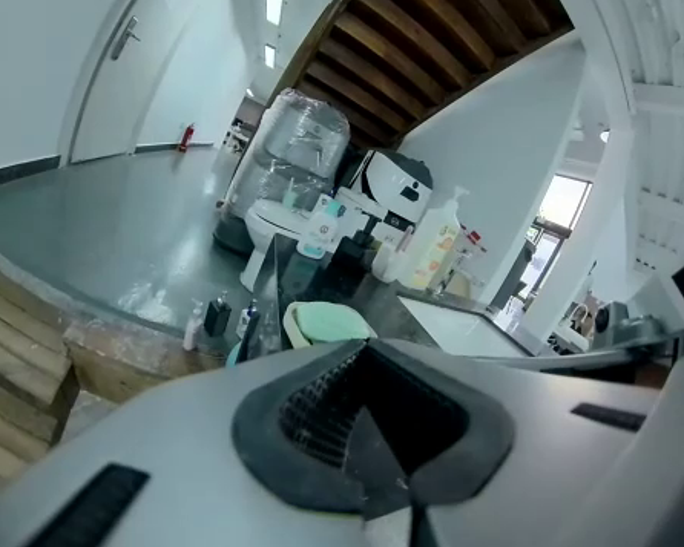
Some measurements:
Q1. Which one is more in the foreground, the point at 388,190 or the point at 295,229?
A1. the point at 295,229

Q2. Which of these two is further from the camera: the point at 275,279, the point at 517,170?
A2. the point at 517,170

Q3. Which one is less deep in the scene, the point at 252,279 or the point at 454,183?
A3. the point at 252,279

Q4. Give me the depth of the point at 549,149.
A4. 906 millimetres

